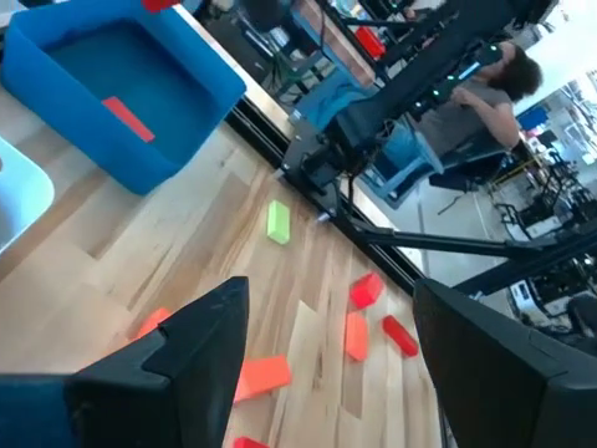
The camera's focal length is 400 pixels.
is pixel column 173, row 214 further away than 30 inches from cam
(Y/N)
N
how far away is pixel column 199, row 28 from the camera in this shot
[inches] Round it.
28 inches
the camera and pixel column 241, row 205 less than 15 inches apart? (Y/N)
N
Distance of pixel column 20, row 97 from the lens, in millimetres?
372 millimetres
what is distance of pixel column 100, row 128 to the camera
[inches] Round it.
15 inches
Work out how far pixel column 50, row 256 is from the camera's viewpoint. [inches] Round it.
13 inches
